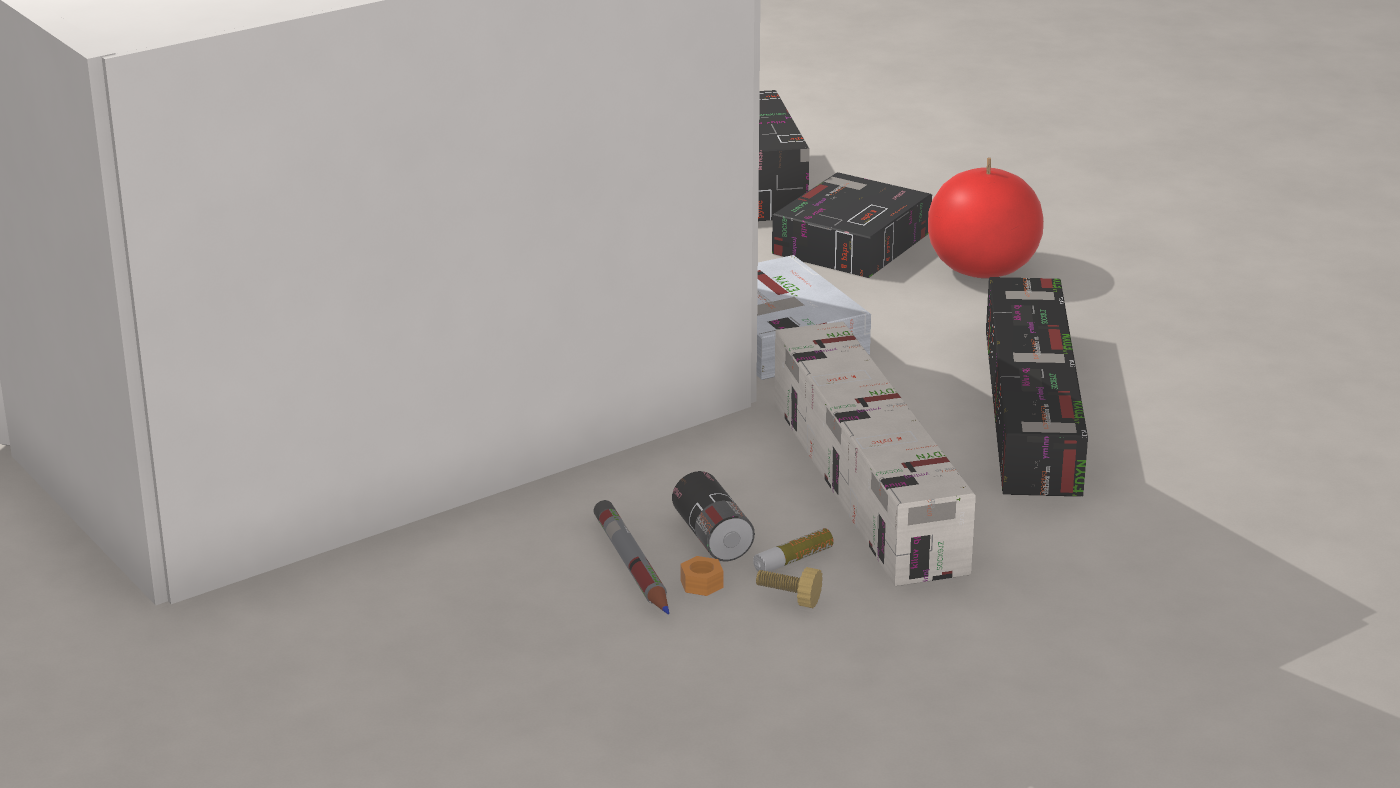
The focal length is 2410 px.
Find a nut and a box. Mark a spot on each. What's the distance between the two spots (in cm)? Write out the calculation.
Nut: at (701, 575), depth ≈ 118.4 cm
Box: at (1035, 389), depth ≈ 130.2 cm
Difference in the image plane ≈ 20.2 cm
Depth difference = 130.2 − 118.4 = 11.8 cm
Straight-line distance = √(difference in the image plane² + depth difference²) = √(20.2² + 11.8²) = 23.4 cm
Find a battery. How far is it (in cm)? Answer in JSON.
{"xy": [713, 516], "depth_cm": 120.7}
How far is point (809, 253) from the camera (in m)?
1.53
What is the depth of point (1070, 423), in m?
1.27
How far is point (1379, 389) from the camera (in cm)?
138.1
